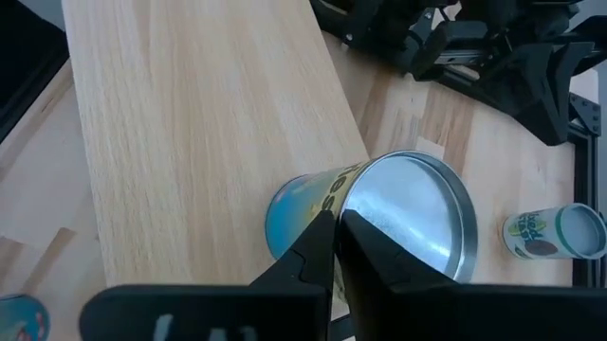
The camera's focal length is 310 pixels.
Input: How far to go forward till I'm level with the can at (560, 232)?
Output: Roughly 21 cm ahead of the tips.
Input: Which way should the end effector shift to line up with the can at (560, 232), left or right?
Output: It's right for the can at (560, 232).
